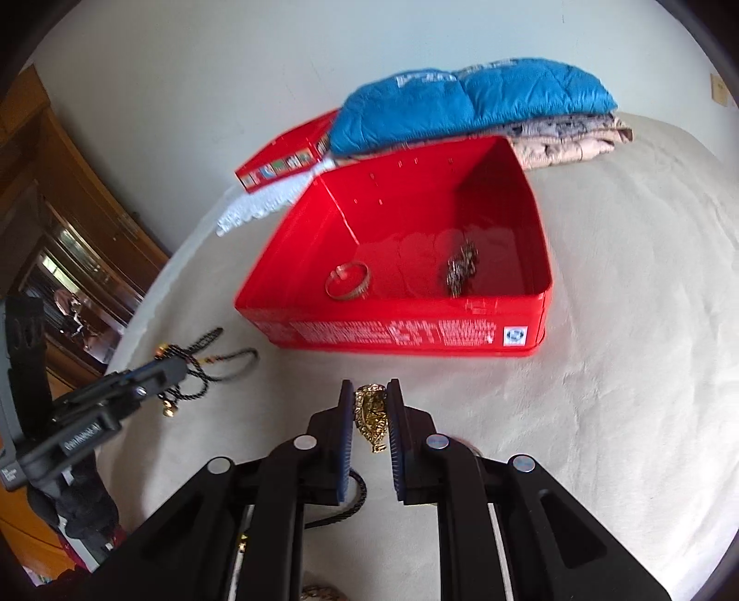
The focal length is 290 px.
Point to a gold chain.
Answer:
[372, 416]

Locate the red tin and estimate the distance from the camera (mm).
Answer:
(393,333), 192 mm

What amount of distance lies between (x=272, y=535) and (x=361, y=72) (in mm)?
759

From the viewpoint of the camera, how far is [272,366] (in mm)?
264

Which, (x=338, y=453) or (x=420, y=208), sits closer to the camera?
(x=338, y=453)

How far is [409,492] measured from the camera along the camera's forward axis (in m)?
0.061

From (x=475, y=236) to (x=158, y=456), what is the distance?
17.82 inches

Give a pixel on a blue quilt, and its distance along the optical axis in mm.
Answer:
(471,100), 297 mm

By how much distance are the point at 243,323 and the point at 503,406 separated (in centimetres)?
29.2

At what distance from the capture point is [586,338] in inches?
6.35

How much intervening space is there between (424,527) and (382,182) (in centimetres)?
36.1

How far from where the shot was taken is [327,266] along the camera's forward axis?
0.321 meters

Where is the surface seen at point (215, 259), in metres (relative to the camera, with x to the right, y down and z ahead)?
(-0.301, -0.109, 0.490)

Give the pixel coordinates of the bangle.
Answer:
(348, 280)

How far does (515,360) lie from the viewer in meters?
0.178

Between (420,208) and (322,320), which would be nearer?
(322,320)

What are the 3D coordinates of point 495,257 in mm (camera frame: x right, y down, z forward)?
(114, -52, 236)

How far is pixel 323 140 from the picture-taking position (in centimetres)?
49.1

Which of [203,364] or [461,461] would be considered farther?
[203,364]

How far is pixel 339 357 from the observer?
0.239 m

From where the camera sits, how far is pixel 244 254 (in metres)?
0.438
